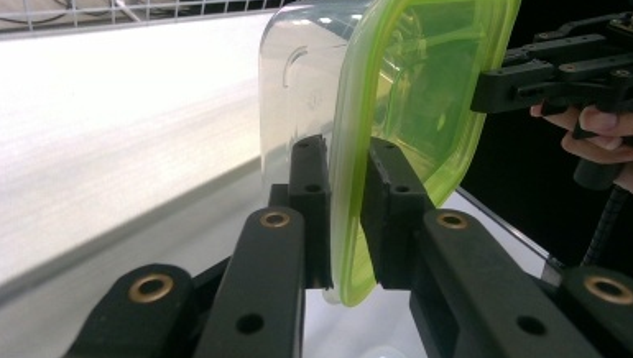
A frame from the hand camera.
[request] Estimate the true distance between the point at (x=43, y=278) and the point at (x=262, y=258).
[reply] 0.334 m
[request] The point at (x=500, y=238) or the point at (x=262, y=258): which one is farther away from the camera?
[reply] The point at (x=500, y=238)
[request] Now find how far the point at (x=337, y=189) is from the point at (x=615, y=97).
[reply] 0.171 m
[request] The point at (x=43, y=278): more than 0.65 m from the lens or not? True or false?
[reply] False
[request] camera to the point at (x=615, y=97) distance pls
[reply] 0.180 m
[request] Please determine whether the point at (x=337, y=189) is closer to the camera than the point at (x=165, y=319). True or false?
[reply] False
